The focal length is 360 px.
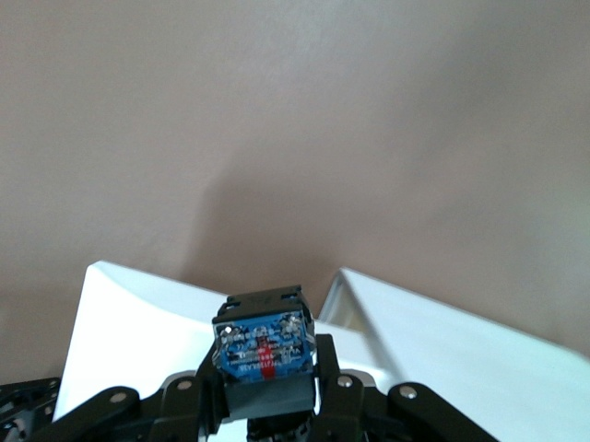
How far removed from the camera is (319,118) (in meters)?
0.41

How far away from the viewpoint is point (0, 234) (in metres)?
0.42

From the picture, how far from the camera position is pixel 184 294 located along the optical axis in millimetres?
270

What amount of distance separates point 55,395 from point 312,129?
1.266 ft

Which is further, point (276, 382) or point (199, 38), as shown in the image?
point (199, 38)

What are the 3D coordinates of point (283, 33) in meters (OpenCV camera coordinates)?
(-0.015, -0.207, 0.389)

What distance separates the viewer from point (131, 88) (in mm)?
393

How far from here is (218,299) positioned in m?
0.28

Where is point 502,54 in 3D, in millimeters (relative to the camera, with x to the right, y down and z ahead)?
(236, -193, 405)

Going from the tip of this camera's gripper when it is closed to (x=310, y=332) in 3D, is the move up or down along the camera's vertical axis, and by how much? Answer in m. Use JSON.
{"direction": "up", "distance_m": 0.019}

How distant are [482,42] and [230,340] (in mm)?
436

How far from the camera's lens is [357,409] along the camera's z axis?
10.1 centimetres

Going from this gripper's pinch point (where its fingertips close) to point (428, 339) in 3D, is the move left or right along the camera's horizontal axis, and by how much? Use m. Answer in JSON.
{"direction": "right", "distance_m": 0.128}

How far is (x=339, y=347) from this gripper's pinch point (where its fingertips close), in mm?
110

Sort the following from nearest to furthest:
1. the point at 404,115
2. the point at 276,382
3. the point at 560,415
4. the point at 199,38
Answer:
the point at 276,382 < the point at 560,415 < the point at 199,38 < the point at 404,115

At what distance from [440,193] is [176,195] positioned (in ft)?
1.04

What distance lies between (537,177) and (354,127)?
0.24 metres

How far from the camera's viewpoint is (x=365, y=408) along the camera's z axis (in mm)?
108

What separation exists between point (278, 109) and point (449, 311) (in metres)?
0.32

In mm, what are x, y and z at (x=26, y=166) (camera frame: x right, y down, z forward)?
(-309, -64, 403)

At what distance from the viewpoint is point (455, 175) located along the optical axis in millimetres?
432

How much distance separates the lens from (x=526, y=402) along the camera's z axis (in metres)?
0.28

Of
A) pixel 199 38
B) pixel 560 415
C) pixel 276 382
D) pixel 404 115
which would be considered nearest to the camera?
pixel 276 382

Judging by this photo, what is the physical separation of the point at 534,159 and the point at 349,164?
229 millimetres

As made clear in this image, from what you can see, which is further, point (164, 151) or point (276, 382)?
point (164, 151)

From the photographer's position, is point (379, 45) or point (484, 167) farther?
point (484, 167)

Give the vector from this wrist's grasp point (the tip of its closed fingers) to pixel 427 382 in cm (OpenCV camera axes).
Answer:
(9.8, 4.8, 7.3)
